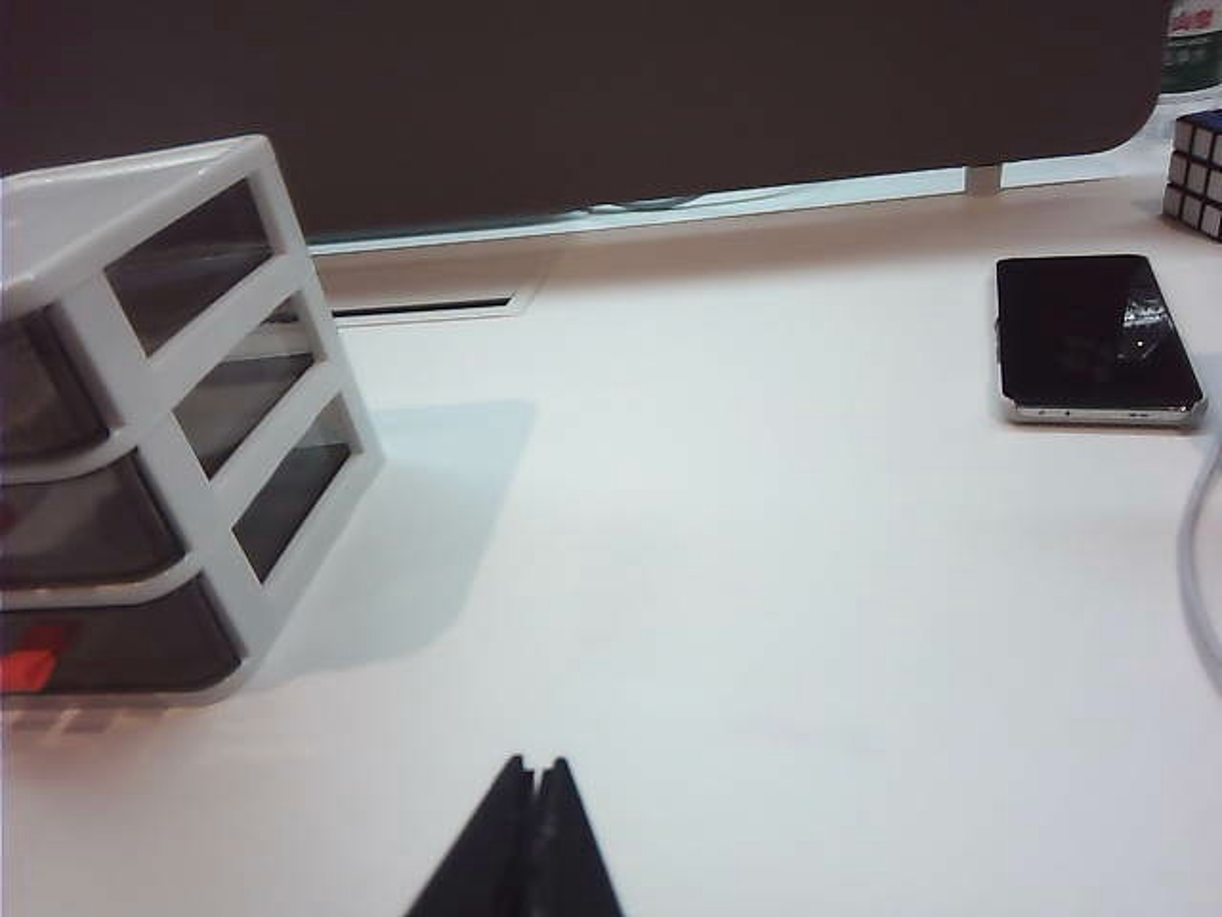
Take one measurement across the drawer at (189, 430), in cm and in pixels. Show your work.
Actual span ≈ 21.0 cm
Endpoints: (189, 148), (189, 696)
Span in pixels = 696 − 148 = 548 px
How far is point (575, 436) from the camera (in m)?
0.432
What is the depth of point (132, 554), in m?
0.285
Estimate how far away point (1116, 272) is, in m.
0.463
